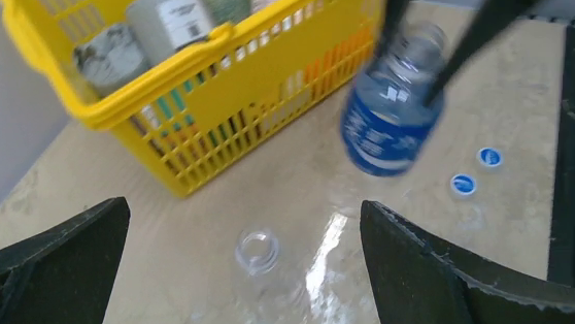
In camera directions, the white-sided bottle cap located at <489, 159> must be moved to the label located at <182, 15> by 39.3 centimetres left, 18.3 centimetres up and 0.2 centimetres forward.
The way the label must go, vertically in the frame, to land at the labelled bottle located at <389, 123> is down.
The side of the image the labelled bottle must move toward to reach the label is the left.
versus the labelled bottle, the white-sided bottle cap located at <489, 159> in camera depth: farther
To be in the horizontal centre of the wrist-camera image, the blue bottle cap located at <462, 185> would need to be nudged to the left.
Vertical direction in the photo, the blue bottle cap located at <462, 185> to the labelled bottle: up.
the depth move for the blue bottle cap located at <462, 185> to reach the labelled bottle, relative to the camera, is closer
